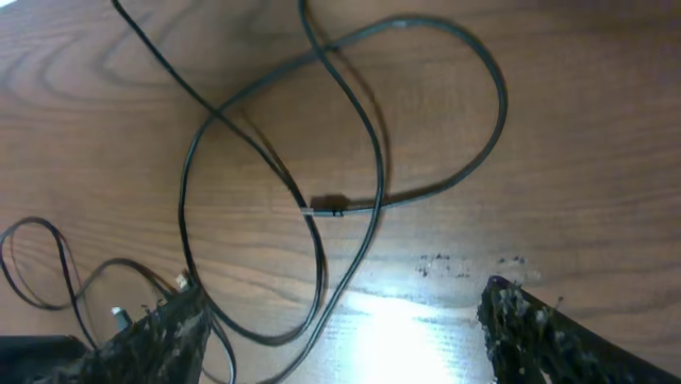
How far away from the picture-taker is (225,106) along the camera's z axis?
0.319 meters

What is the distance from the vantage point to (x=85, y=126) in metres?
0.401

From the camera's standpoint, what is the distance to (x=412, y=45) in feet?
0.814

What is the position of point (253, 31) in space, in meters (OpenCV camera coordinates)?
(-0.074, -0.138, 0.299)

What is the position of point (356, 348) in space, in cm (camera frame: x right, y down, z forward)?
(1.7, 13.2, 28.9)

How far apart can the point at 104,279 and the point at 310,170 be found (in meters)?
0.313

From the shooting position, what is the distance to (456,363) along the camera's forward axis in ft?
0.844

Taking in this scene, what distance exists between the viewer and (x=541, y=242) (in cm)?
22.7

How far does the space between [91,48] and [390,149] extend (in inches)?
14.23

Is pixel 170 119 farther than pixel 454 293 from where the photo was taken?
Yes

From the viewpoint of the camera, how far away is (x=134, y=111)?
1.204ft

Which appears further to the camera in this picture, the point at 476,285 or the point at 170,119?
the point at 170,119

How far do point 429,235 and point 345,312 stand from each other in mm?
98

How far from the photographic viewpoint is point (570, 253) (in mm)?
222

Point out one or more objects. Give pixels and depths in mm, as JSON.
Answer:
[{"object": "plug", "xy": [325, 213], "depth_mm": 284}]

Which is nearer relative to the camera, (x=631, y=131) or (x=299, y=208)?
(x=631, y=131)

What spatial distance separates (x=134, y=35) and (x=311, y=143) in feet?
0.774

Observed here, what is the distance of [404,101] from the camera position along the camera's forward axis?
0.255 meters
